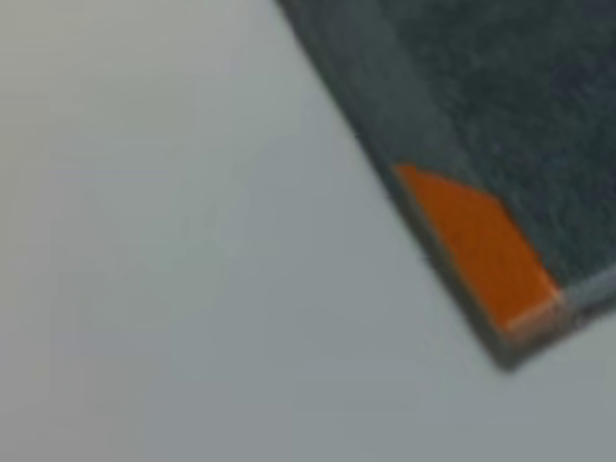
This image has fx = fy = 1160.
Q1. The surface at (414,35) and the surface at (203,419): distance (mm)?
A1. The actual distance between the surface at (414,35) and the surface at (203,419) is close to 101 mm.

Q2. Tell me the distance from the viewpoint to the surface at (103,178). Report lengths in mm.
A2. The camera is separated from the surface at (103,178) by 269 mm.

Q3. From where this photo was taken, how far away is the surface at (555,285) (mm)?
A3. Measured from the camera, the surface at (555,285) is 272 mm away.

